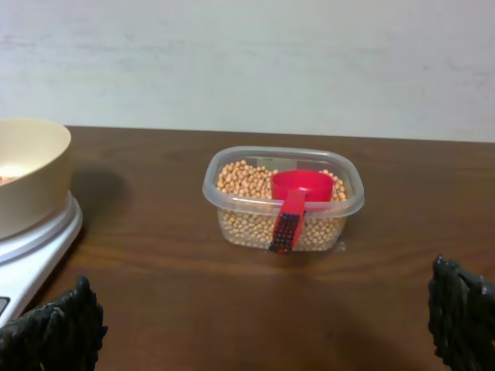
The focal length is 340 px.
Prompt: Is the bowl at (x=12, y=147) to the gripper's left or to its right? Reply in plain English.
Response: left

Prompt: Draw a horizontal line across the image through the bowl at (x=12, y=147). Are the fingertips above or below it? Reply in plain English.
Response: In the image, the fingertips are below the bowl at (x=12, y=147).

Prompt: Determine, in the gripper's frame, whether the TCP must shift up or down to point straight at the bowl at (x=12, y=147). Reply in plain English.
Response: It's down in the gripper's frame.

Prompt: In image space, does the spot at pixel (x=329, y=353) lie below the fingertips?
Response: Yes.

